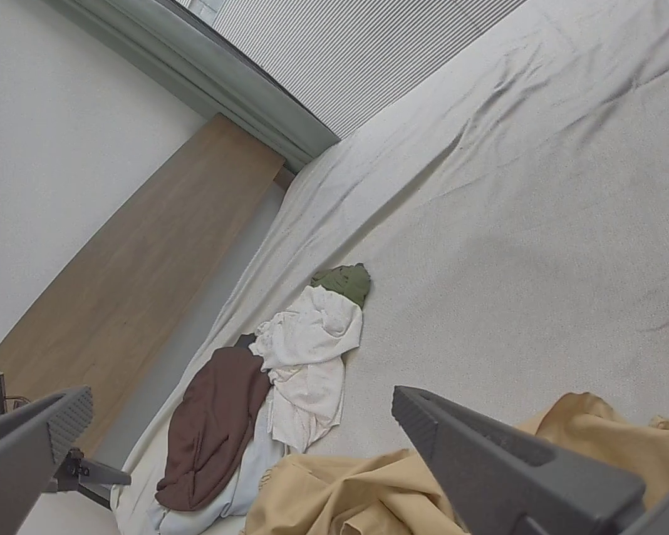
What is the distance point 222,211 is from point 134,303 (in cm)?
48.3

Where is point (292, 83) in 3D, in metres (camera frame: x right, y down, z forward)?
(-0.149, -0.782, 1.258)

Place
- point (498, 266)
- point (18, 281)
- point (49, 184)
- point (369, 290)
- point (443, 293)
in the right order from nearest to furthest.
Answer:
1. point (498, 266)
2. point (443, 293)
3. point (369, 290)
4. point (18, 281)
5. point (49, 184)

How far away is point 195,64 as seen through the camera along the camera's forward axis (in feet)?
3.535

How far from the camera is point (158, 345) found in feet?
2.883

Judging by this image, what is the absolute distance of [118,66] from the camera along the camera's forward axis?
3.536 feet

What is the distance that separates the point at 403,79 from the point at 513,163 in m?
0.868

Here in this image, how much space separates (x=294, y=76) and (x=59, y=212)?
1.072m

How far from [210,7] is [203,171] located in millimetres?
740

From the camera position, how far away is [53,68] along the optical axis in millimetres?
852

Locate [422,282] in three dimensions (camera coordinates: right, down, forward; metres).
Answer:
(0.124, 0.022, 0.470)

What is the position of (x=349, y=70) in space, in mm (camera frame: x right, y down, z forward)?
(92, -759, 1158)

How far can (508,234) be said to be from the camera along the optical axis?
40.1 centimetres

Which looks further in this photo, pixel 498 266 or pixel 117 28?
pixel 117 28

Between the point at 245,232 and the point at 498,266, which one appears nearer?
the point at 498,266

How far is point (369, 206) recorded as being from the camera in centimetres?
73.0

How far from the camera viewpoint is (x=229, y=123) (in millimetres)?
1321

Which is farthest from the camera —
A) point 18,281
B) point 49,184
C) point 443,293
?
point 49,184

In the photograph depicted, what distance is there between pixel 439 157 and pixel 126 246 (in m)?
0.920

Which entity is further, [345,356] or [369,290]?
[369,290]

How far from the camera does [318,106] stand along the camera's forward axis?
1.312 metres

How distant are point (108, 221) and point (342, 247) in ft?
2.517

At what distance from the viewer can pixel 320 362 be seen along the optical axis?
0.468 meters
